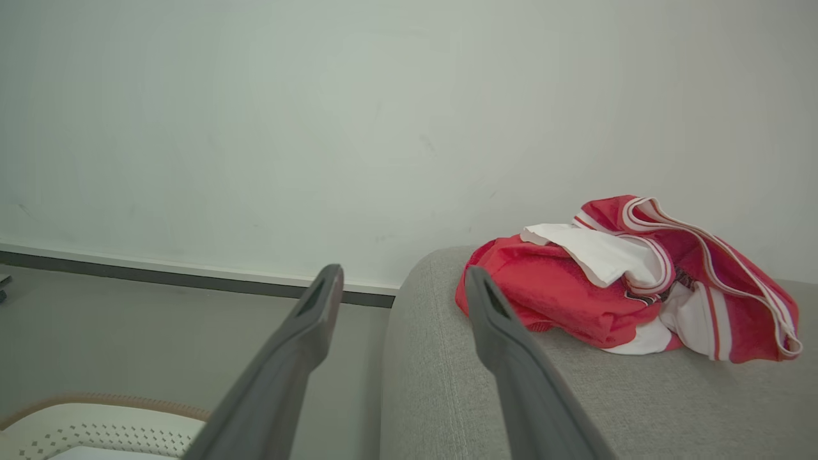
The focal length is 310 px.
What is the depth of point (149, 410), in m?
0.390
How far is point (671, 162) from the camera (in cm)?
64.9
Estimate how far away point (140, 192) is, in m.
0.661
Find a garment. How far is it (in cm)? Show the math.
Position in the image: (648, 288)
Opposite edges: (630, 353), (642, 198)
Span in the image = √((642 − 630)² + (353 − 198)²) = 155 px
Actual span ≈ 14.7 cm
Distance from the camera = focal length × actual span ÷ span in the image = 310 × 14.7 ÷ 155 = 29.4 cm
